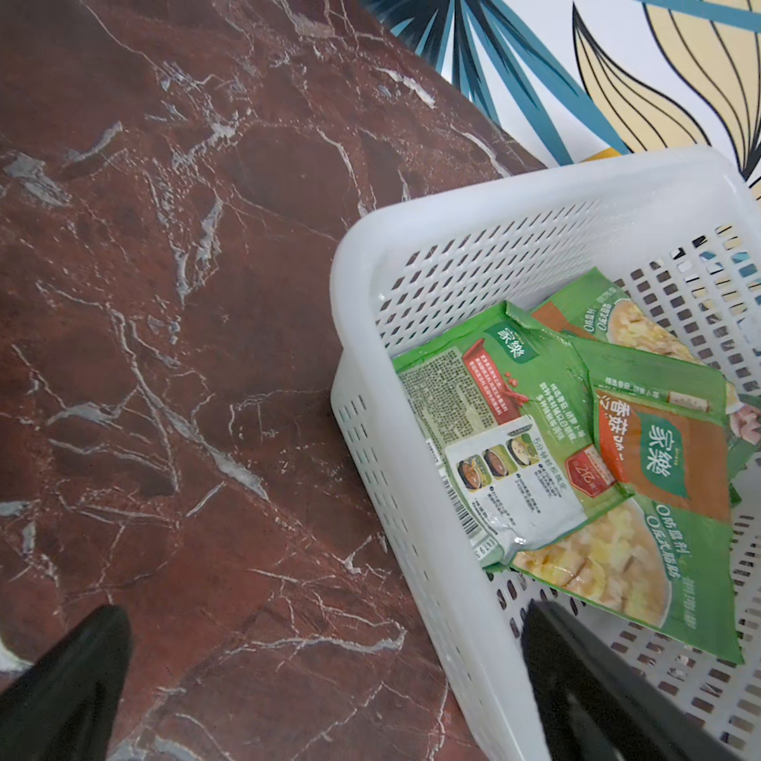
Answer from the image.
left or right: gripper position relative to the green packet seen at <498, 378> in the image?
Options: right | left

left

Which way sideways should the white basket seen at <658, 217> move so that it sits halfway across the photo horizontally?
Options: left | right

left

Using the green packet as the anchor, which vertical direction in the image is the white basket seen at <658, 217>? Answer up or down.
Options: up | down

up

Can you tell me whether moving the gripper 35 centimetres forward would bring its fingertips beyond the green packet?
Options: Yes | No

Yes

